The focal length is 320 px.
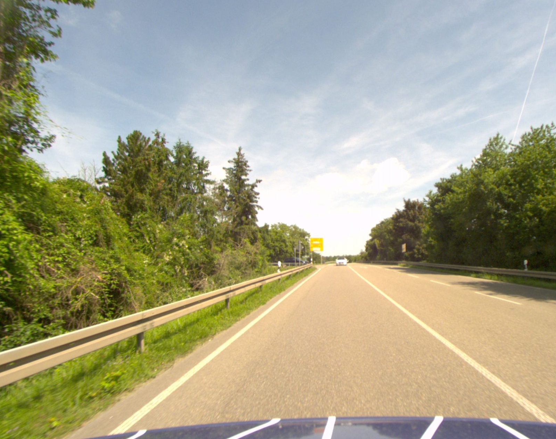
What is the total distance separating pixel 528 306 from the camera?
843 cm

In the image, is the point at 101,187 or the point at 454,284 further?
the point at 101,187

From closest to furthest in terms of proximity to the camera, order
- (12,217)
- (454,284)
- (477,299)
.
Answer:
(12,217), (477,299), (454,284)

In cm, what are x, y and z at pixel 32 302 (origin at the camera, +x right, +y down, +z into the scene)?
(-570, 205, 849)

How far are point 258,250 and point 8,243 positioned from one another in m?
21.9

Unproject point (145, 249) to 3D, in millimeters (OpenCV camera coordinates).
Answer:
(-7290, 1824, 19612)

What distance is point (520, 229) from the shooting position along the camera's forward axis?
767 inches

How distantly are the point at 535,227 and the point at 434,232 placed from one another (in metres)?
18.9

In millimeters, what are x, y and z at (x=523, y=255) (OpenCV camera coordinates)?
(16640, 2293, 18775)

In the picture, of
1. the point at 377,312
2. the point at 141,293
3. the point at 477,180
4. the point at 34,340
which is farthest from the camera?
the point at 477,180

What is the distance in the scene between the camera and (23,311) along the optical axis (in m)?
8.14

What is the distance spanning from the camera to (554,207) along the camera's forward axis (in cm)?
1626

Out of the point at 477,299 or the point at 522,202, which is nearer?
the point at 477,299

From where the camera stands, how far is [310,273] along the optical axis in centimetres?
2827

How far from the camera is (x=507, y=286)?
1432cm

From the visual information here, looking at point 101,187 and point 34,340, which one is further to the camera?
point 101,187

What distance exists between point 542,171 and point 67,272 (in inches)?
1005

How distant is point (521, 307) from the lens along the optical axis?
8307mm

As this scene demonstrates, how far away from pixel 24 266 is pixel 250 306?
233 inches

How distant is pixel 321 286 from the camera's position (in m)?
16.4

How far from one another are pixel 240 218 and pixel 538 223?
23449 millimetres

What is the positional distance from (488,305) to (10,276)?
12276 millimetres

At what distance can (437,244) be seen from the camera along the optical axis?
117 ft
